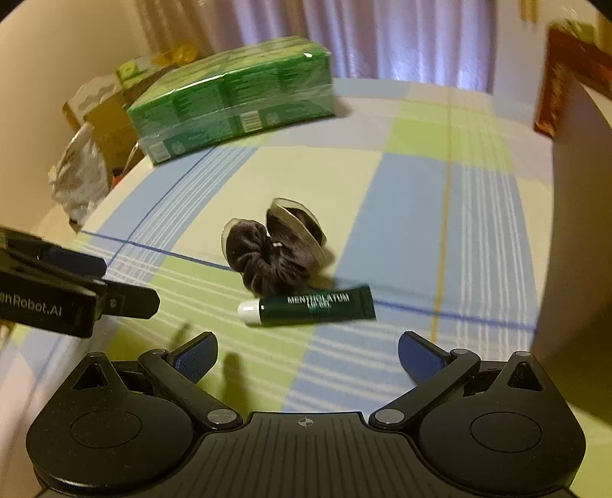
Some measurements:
The point at (345, 157) vs the dark brown scrunchie at (274, 249), which is nearer the lens?
=> The dark brown scrunchie at (274, 249).
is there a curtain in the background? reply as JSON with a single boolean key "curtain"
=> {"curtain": true}
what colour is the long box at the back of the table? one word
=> Green
Could you tell me how far apart the checked tablecloth at (402, 214) and the dark brown scrunchie at (274, 249) really are? A rough figure will do.
=> 11 centimetres.
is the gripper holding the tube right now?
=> No, it's on the table.
Say the depth of the checked tablecloth at (402, 214). A rough figure will do.
=> 21 centimetres.
